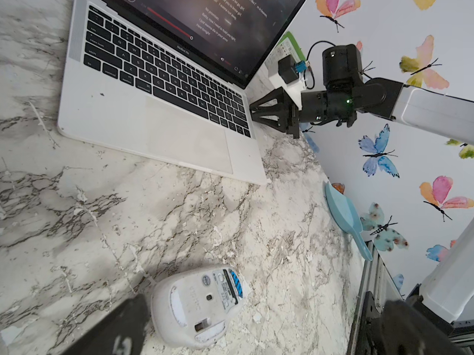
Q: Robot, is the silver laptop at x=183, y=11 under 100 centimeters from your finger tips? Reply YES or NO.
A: YES
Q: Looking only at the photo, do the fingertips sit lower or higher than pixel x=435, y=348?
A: Higher.
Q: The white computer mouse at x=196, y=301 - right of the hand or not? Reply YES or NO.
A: NO
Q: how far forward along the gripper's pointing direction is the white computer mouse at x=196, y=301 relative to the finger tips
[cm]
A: 9.6 centimeters forward.
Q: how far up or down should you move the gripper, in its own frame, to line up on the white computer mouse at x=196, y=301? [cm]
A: 12.2 centimeters down.
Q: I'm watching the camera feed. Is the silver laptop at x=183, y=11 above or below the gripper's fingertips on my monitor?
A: Above.
